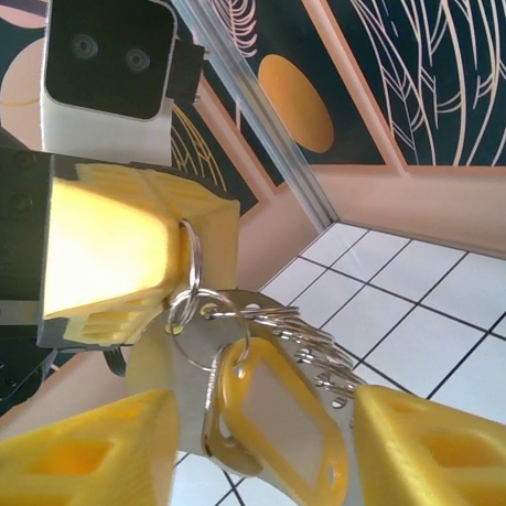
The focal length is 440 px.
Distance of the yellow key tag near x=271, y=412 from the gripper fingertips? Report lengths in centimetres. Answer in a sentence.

Distance from the claw tips to the yellow key tag near x=271, y=412 is estimated at 0.5 centimetres.

